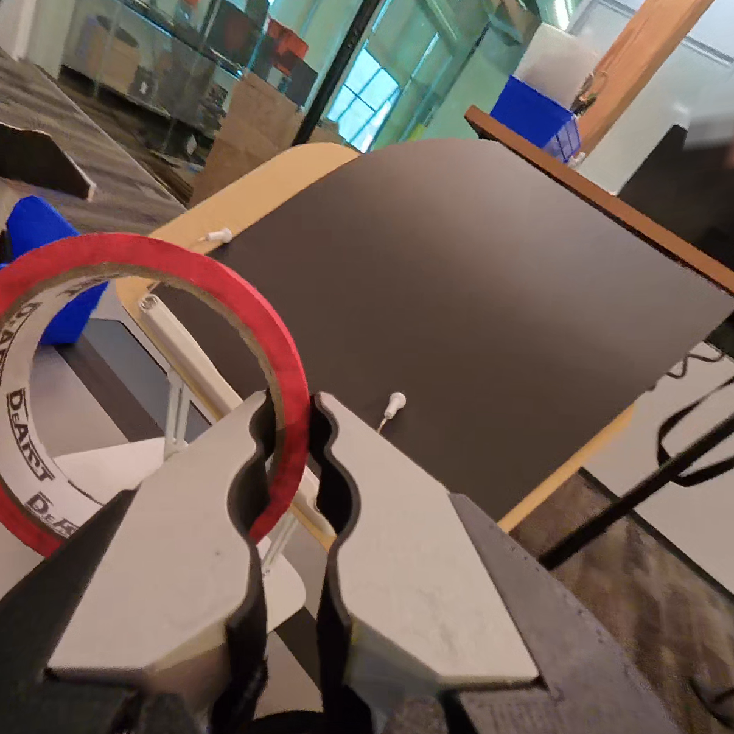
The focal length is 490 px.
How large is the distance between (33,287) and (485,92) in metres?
5.550

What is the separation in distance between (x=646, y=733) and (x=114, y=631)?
0.223 ft

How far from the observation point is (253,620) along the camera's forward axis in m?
0.067

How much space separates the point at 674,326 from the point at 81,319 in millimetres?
545

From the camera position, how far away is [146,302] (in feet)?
1.101

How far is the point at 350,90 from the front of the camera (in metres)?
5.321

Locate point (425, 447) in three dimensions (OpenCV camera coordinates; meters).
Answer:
(0.033, 0.052, 0.312)

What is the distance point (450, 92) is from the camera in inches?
205.59

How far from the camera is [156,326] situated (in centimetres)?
33.0

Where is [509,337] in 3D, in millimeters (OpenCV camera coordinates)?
(93, -16, 366)

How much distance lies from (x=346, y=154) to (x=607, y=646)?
0.448m

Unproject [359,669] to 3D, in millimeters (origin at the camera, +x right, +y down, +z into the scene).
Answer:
(-1, 44, 65)

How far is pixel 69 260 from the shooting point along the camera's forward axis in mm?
112

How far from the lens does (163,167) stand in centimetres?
395.6

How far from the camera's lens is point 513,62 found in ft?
16.333

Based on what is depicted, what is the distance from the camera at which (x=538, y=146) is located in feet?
5.075
